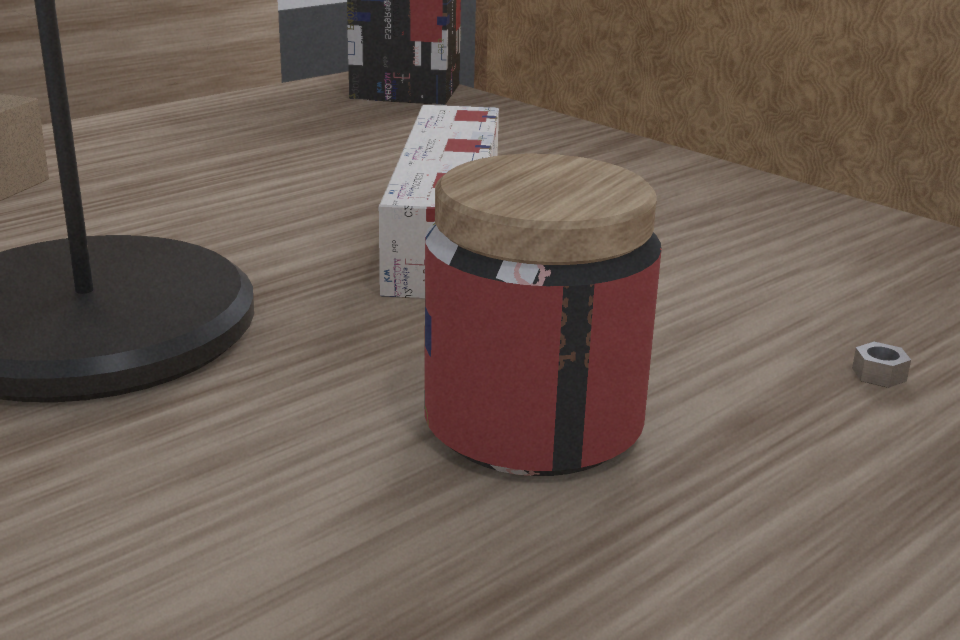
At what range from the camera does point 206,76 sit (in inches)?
41.86

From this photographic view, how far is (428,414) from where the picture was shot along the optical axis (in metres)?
0.42

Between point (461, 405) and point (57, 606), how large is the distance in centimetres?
14.2

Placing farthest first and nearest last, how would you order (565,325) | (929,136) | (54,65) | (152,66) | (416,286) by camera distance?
(152,66)
(929,136)
(416,286)
(54,65)
(565,325)

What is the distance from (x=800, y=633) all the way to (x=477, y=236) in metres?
0.15

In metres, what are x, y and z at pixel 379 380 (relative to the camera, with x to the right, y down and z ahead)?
(-0.041, 0.024, 0.463)

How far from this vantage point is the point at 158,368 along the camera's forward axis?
1.464 ft

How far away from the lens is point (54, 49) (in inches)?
17.47

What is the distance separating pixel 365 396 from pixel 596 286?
12.4 centimetres

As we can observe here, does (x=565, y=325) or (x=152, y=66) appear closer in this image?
(x=565, y=325)

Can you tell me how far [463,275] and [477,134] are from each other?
0.866 feet

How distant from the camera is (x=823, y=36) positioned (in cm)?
80.8

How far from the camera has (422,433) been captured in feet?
1.40

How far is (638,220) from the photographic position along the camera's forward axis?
1.224 feet

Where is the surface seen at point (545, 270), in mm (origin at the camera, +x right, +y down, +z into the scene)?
(21, -16, 366)

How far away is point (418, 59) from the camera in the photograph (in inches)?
33.18

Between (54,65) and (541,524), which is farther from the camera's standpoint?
(54,65)

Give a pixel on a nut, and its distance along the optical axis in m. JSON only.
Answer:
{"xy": [881, 364], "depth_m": 0.465}
